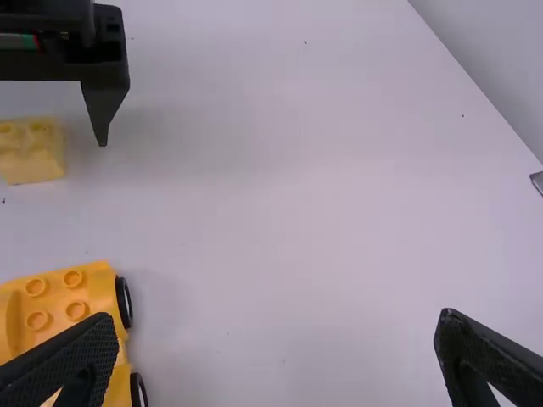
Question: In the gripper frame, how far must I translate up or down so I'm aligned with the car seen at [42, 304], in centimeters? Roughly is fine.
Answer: Move the gripper 4 centimeters down.

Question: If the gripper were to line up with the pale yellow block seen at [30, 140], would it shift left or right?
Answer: I'd say left.

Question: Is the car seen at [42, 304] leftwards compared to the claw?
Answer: yes

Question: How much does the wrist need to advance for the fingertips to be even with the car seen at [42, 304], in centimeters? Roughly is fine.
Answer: Roughly 5 centimeters.

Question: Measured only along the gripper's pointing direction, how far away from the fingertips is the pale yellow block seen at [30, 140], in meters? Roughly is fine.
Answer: 0.12 meters in the pointing direction.

